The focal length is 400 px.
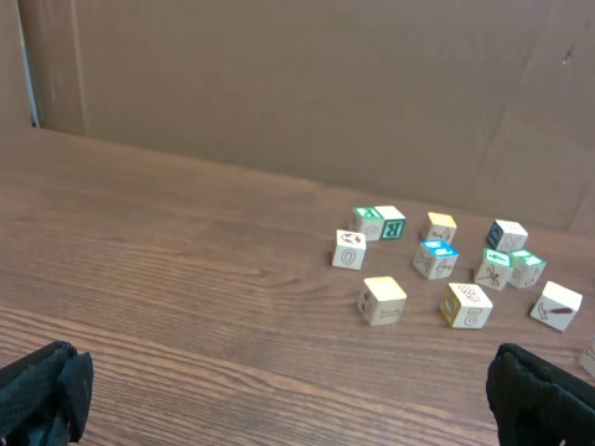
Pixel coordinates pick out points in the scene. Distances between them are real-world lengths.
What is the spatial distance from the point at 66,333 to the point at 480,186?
557mm

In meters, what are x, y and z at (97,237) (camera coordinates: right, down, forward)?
(-0.211, 0.015, 0.412)

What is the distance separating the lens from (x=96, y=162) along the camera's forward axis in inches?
22.45

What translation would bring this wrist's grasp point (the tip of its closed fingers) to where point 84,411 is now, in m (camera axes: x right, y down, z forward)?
(-0.047, 0.014, 0.003)

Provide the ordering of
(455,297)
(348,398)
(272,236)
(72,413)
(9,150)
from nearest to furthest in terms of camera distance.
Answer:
(72,413) < (348,398) < (455,297) < (272,236) < (9,150)

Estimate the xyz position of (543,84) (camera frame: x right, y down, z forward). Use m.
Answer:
(0.312, -0.176, 0.527)

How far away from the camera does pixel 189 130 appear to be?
65.7 cm

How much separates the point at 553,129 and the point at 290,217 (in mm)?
370

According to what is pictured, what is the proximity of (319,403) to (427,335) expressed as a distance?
13.0cm

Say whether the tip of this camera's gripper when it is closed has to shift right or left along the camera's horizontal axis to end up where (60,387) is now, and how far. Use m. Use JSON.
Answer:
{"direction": "left", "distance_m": 0.046}

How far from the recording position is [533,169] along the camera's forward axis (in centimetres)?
57.9

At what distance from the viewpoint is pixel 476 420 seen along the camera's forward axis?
0.293m

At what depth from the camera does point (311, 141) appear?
0.622 meters

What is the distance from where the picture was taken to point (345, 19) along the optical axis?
1.752 ft

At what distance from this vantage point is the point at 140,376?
10.94 inches

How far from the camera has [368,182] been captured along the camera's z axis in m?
0.635

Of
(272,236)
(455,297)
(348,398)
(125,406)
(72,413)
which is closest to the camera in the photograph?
(72,413)

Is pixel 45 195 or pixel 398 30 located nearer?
pixel 45 195

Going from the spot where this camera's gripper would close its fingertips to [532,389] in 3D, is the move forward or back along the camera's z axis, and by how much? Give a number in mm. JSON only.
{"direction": "back", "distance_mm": 19}

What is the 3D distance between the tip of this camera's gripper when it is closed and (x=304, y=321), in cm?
26.5

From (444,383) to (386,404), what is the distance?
57mm

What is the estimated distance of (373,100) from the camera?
576mm

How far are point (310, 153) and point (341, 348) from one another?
36.7 centimetres

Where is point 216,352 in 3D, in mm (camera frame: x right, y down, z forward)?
(-63, 100, 308)

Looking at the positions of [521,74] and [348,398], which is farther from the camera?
[521,74]

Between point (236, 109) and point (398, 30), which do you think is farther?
point (236, 109)

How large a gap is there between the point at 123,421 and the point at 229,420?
0.222ft
